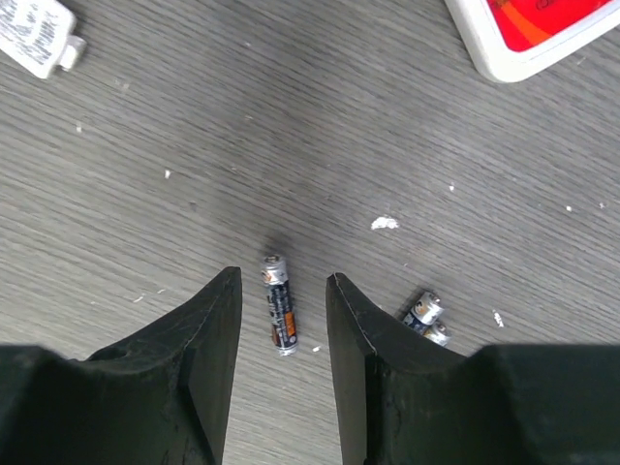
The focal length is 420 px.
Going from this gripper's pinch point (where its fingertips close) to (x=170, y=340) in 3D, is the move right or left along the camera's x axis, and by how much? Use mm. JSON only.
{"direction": "left", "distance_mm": 18}

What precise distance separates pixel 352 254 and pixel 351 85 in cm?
6.3

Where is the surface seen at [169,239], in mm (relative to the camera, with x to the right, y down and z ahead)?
(-56, 3, 162)

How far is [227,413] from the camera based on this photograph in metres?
0.122

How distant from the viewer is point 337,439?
0.659 ft

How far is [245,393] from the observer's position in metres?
0.190

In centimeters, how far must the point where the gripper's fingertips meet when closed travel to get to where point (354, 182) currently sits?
4.4

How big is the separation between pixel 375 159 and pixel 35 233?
5.34 inches

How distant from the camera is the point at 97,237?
0.162 meters

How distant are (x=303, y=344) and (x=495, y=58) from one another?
12.8 cm

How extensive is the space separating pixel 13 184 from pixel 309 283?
0.120 meters

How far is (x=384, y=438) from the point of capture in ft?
0.206

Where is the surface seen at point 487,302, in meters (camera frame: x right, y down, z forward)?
(0.073, 0.029, 0.174)

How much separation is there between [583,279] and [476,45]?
105 mm

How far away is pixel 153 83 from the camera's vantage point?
0.463 feet

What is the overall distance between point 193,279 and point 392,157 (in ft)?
0.300

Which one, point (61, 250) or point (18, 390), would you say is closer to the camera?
point (18, 390)

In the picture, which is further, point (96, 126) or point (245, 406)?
point (245, 406)

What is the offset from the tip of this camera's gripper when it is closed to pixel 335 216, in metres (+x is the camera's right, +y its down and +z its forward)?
(0.019, -0.023, 0.011)

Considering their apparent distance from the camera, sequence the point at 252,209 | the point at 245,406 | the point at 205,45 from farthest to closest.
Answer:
the point at 245,406 > the point at 252,209 > the point at 205,45

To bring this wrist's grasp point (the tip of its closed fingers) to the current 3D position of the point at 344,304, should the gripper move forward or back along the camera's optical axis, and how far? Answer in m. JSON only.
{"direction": "back", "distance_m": 0.041}

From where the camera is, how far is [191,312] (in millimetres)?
101

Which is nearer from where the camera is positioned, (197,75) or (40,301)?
(197,75)

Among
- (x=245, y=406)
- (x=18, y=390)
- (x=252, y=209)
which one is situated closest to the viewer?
(x=18, y=390)

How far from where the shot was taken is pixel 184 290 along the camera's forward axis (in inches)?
6.71

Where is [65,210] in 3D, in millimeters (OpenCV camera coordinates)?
(-95, -8, 157)

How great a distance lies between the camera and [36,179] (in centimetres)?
15.3
